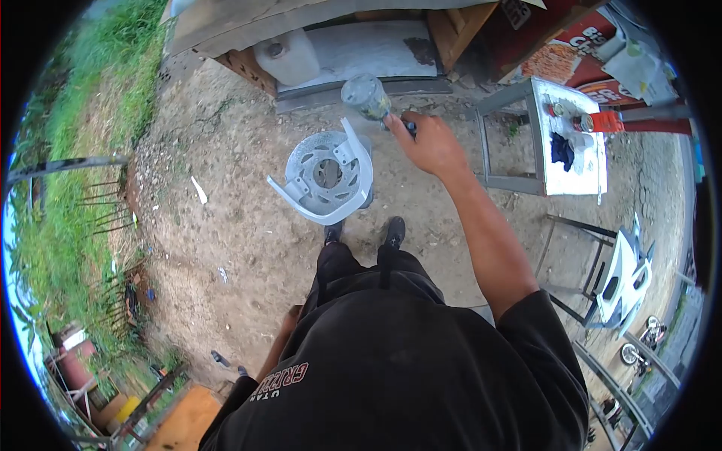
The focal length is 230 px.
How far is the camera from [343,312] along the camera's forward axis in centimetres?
36.3

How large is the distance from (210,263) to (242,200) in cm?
70.5

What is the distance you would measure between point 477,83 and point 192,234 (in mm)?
2445

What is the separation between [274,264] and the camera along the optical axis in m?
1.60

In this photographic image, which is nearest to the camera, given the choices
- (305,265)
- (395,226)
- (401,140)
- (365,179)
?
(401,140)

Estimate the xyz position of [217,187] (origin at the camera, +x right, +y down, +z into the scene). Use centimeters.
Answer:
(-106.2, -35.7, 147.7)

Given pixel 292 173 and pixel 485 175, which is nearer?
pixel 292 173

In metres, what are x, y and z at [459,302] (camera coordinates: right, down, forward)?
(0.750, 0.509, 1.558)

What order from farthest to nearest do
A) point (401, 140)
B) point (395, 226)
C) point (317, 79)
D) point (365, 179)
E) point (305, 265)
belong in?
1. point (305, 265)
2. point (395, 226)
3. point (317, 79)
4. point (365, 179)
5. point (401, 140)

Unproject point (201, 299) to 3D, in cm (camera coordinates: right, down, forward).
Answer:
(-145.7, 60.0, 171.9)

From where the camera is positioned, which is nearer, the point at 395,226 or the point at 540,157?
the point at 540,157

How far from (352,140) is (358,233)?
0.95 meters

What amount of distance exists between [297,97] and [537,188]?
1.30 m

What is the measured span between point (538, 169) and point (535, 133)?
0.476 ft

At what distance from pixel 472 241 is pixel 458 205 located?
0.221 ft

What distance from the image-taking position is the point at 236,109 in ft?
4.24

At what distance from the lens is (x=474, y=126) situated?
4.063 ft

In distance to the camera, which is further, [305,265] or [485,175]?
[305,265]

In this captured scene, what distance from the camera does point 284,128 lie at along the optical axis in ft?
4.38

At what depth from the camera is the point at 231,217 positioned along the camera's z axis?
1.53 metres

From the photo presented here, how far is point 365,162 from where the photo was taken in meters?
0.58

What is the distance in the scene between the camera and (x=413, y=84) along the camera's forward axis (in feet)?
3.53

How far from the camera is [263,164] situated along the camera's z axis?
55.20 inches
